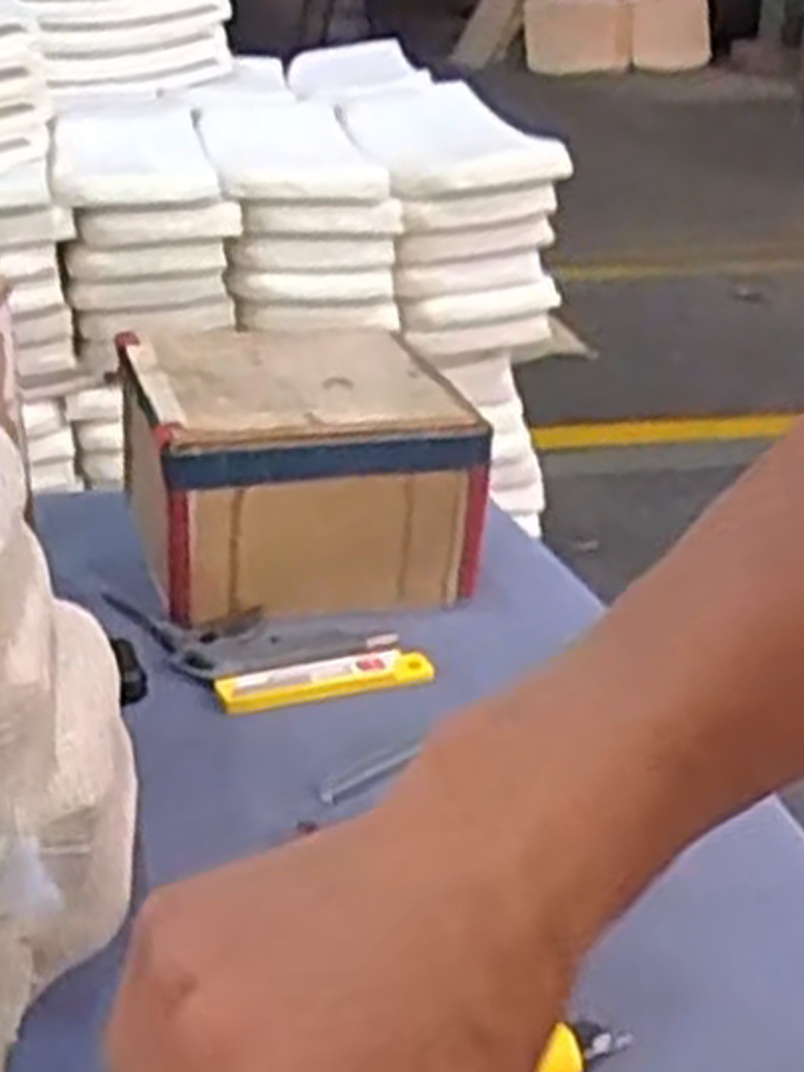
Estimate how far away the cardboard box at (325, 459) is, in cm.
100.9
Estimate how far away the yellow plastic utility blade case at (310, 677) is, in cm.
88.1
